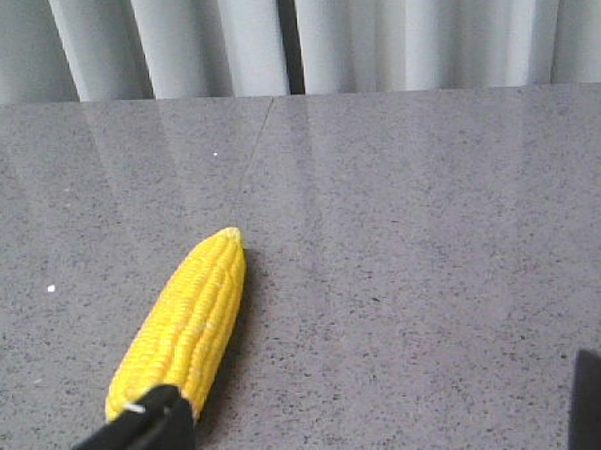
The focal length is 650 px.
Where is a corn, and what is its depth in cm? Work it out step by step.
Position in the image: (177, 348)
Opposite edges: (147, 314), (226, 345)
Apparent span = √((226 - 147)² + (345 - 314)²) = 85 px
Actual span ≈ 4.6 cm
Depth = focal length · actual span / apparent span = 650 · 4.6 / 85 = 35.2 cm
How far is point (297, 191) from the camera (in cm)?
56.4
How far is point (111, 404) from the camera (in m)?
0.33
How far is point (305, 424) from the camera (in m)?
0.36
